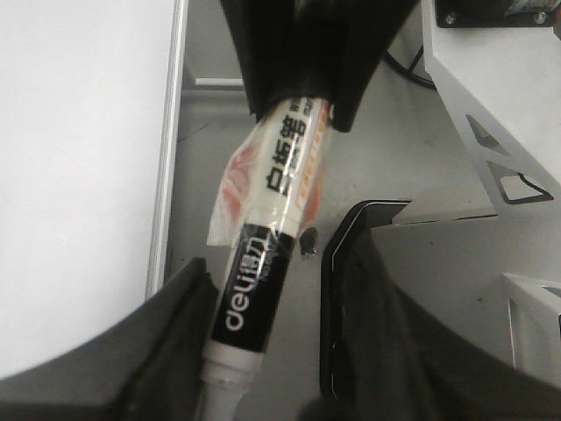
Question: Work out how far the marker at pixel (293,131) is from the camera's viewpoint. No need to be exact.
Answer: 11 cm

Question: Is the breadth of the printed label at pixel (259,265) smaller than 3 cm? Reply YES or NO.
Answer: YES

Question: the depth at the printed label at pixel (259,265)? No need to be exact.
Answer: 10 cm

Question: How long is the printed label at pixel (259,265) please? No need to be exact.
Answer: 3 cm

